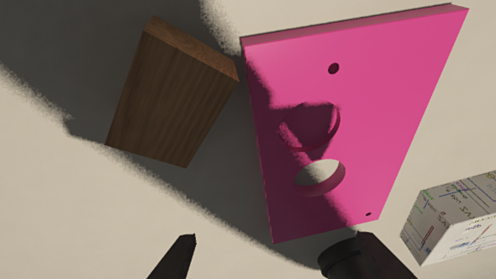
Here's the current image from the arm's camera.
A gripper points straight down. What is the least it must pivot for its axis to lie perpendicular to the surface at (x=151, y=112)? approx. 0°
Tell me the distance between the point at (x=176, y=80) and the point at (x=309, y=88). approx. 7.2 cm
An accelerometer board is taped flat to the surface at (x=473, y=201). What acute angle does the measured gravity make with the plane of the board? approx. 0°
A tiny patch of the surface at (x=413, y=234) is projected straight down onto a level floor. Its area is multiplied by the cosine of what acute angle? approx. 90°
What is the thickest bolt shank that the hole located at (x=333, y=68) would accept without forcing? approx. 0.7 cm
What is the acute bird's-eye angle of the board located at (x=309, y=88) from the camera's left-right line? approx. 82°
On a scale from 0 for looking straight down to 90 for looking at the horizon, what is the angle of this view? approx. 39°
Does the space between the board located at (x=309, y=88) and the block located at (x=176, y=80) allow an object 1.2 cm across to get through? no
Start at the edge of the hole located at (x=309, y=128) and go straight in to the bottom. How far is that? approx. 0.6 cm
